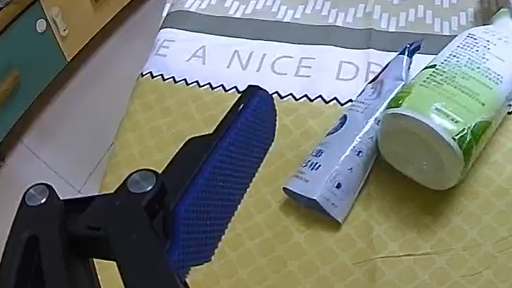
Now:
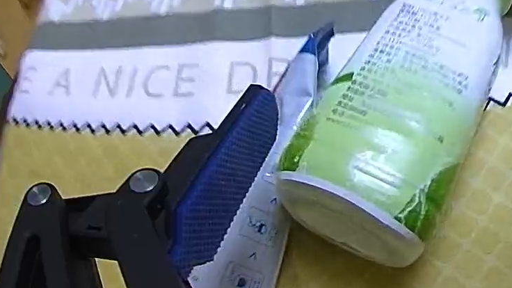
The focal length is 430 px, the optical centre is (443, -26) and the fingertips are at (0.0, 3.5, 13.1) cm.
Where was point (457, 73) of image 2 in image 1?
[497, 73]
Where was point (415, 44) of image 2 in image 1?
[474, 55]
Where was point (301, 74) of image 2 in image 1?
[397, 68]
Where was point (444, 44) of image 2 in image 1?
[491, 58]
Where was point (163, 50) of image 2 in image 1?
[287, 45]
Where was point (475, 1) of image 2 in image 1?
out of view
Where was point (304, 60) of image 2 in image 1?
[400, 60]
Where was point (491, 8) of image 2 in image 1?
out of view
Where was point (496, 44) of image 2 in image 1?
out of view
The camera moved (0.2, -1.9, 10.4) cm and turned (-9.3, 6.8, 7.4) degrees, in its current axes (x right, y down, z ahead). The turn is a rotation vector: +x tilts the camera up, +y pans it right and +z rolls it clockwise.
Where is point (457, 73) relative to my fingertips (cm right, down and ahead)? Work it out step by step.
In image 1: (497, 73)
Lens distortion: small
Without the rotation = (497, 73) rotated by (9.3, -6.8, -7.4) degrees = (453, -3)
Shift in y = -3 - 73 = -76 px
Pixels from centre = -3 - (-26) = 23 px
Depth = (focal length * move down - pixels from centre * move ahead) / shift = (430 * (-1.9) - 23 * 10.4) / (-76) = (-817 - 239.2) / (-76) = -1056.2 / (-76) = 13.9 cm
Right of the camera = (x - centre x) * depth / focal length = (457 - 443) * 13.9 / 430 = 0.5 cm
Down from the camera = (y - centre y) * depth / focal length = (73 - (-26)) * 13.9 / 430 = 3.2 cm
From the fingertips = (right, down, depth) - fingertips = (0.5, 3.2, 13.9) - (0.0, 3.5, 13.1) = (0.5, -0.3, 0.8) cm
Between the fingers? maybe
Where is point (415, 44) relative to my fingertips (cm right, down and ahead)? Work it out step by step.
In image 1: (474, 55)
Lens distortion: small
Without the rotation = (474, 55) rotated by (9.3, -6.8, -7.4) degrees = (428, -17)
Shift in y = -17 - 44 = -61 px
Pixels from centre = -17 - (-26) = 9 px
Depth = (focal length * move down - pixels from centre * move ahead) / shift = (430 * (-1.9) - 9 * 10.4) / (-61) = (-817 - 93.6) / (-61) = -910.6 / (-61) = 14.9 cm
Right of the camera = (x - centre x) * depth / focal length = (415 - 443) * 14.9 / 430 = -1.0 cm
Down from the camera = (y - centre y) * depth / focal length = (44 - (-26)) * 14.9 / 430 = 2.4 cm
From the fingertips = (right, down, depth) - fingertips = (-1.0, 2.4, 14.9) - (0.0, 3.5, 13.1) = (-1.0, -1.1, 1.8) cm
Between the fingers? no
